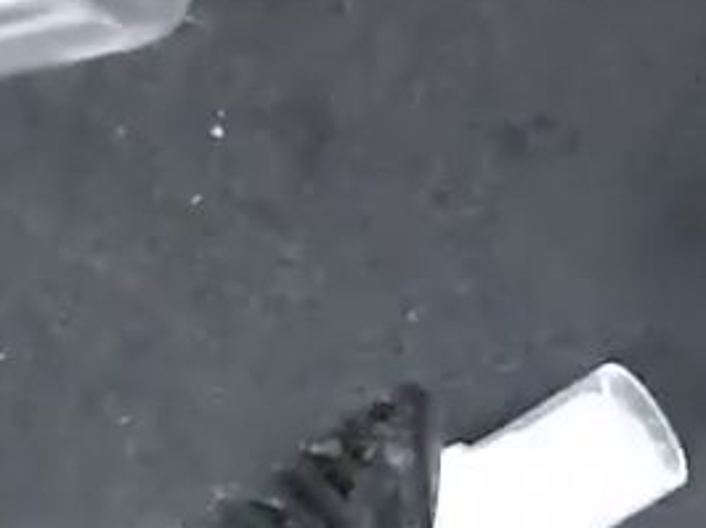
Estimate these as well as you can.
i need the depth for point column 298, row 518 11.0 centimetres.
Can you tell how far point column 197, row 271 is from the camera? 16.0 centimetres.
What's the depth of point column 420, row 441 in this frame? 12.5 centimetres.
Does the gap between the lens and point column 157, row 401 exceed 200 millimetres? No.
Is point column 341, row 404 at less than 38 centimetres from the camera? Yes.
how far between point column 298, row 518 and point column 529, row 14 6.3 centimetres.
